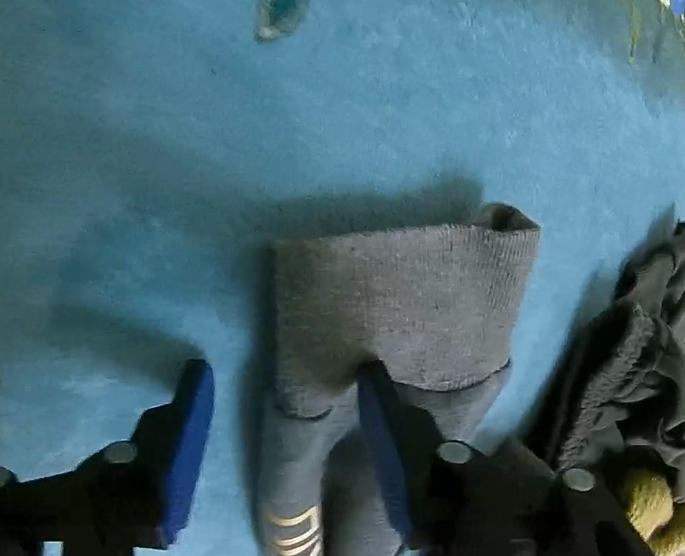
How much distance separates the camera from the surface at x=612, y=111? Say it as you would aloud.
eighteen centimetres

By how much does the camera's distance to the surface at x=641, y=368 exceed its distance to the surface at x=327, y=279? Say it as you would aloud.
eleven centimetres

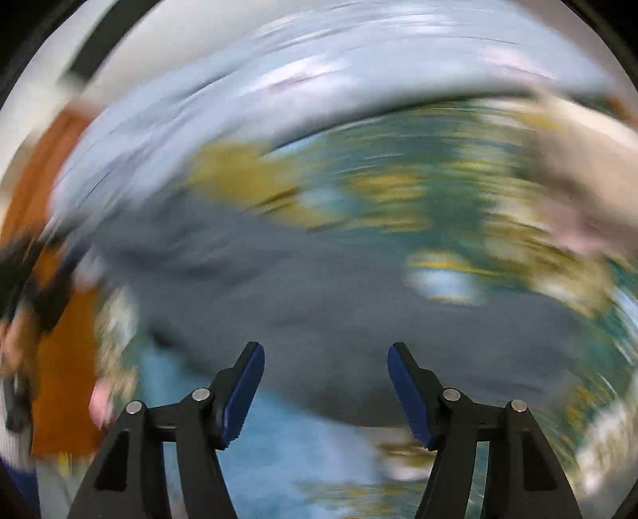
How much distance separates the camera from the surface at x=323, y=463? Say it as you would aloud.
twenty-seven centimetres

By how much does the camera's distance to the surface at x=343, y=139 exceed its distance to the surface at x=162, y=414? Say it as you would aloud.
twenty-nine centimetres

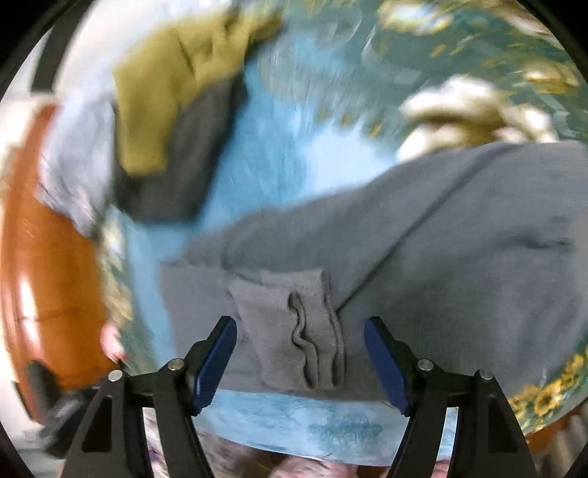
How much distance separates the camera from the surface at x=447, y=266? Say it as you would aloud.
thirteen centimetres

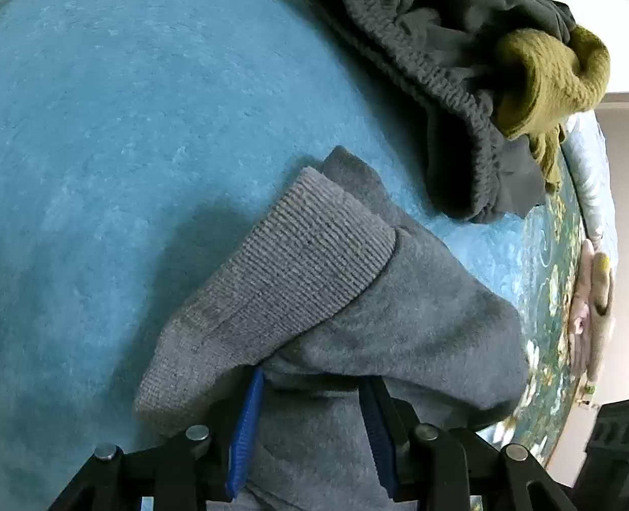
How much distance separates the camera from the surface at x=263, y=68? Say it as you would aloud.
twelve centimetres

